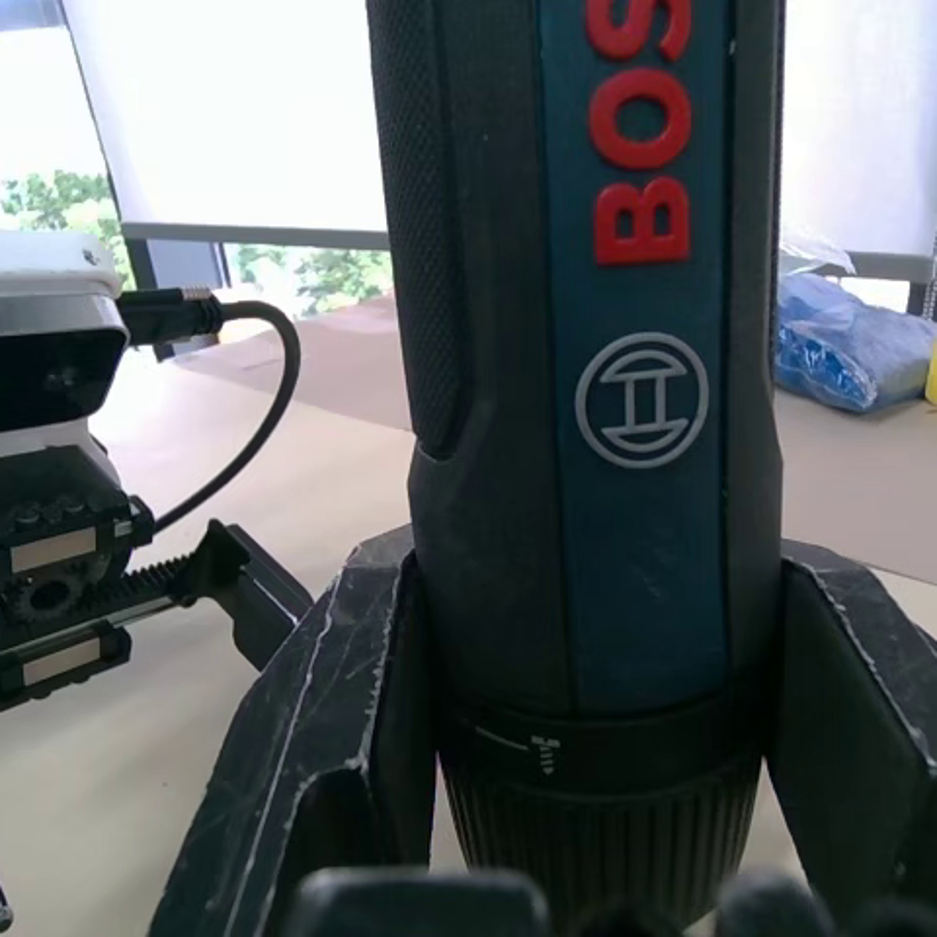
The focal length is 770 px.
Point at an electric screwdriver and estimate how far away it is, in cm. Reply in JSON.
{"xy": [580, 147], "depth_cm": 6.0}
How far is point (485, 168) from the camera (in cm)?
6.1
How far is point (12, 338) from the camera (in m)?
0.161
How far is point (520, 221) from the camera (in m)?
0.061
